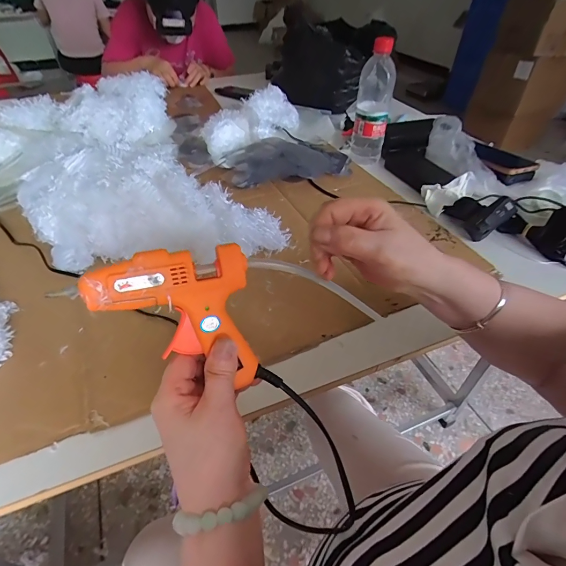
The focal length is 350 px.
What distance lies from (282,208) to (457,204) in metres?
0.292

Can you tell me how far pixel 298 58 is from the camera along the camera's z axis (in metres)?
0.976

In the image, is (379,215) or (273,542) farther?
(273,542)

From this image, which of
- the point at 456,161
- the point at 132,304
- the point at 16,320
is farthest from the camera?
the point at 456,161

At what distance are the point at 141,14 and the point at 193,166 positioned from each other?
843mm

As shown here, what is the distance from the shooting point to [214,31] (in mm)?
1321

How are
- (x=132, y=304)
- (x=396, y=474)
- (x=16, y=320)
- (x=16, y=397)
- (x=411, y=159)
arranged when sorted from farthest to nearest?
(x=411, y=159) → (x=396, y=474) → (x=16, y=320) → (x=16, y=397) → (x=132, y=304)

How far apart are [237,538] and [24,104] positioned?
94.7 centimetres

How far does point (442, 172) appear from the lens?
66.6cm

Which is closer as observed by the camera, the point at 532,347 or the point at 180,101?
the point at 532,347

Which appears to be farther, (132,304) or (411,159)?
(411,159)

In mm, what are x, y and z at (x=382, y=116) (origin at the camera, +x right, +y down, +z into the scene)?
(193, -323, 674)

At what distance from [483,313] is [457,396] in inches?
34.17

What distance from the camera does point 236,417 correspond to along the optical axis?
24.3cm

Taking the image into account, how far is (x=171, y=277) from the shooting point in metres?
0.244

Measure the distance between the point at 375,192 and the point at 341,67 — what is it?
0.418 m

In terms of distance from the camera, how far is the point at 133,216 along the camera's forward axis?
461 millimetres

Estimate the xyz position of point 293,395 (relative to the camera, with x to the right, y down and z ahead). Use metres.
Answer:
(0.009, 0.093, 0.288)

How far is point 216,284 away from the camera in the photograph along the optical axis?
0.842 ft

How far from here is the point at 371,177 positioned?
67.9cm

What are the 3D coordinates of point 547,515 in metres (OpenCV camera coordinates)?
(0.135, 0.119, 0.178)

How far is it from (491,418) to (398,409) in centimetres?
30.7

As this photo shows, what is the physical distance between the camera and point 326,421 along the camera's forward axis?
549mm
